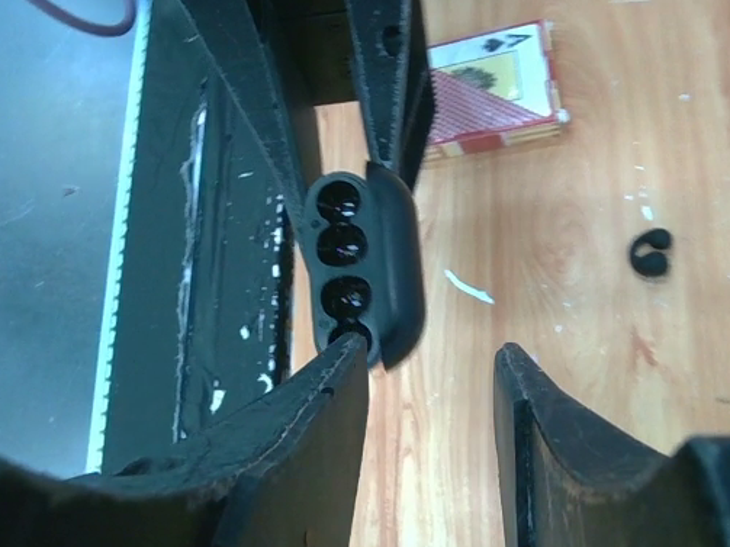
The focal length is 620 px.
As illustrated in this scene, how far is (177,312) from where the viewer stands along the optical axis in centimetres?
41.9

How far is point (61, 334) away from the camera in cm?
45.3

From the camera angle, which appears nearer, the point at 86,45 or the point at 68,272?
the point at 68,272

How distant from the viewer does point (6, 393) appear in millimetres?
460

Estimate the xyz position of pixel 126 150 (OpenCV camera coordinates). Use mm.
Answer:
(-164, -87, 465)

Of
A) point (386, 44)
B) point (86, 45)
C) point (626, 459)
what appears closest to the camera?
point (626, 459)

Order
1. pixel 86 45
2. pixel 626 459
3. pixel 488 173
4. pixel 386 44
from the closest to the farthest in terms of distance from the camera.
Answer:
pixel 626 459, pixel 386 44, pixel 488 173, pixel 86 45

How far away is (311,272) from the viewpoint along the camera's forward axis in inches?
8.07

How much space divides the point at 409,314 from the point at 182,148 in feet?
0.988

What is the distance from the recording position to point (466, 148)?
0.361 metres

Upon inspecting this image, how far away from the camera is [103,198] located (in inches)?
18.27

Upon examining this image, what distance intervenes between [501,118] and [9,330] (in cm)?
37.0

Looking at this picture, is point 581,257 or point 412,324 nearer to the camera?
point 412,324

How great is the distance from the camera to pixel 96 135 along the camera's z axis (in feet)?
1.575

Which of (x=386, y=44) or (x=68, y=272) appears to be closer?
(x=386, y=44)

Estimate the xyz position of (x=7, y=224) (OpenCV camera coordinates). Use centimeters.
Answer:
(-25.7, -3.6, 49.4)

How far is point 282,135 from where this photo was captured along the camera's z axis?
209mm

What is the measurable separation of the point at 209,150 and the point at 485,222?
19.9 cm

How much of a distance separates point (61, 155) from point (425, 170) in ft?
0.921

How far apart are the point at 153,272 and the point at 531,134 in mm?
261

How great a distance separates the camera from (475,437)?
332mm

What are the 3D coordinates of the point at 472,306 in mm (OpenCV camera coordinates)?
(62, 19, 348)

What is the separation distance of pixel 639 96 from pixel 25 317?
432 millimetres
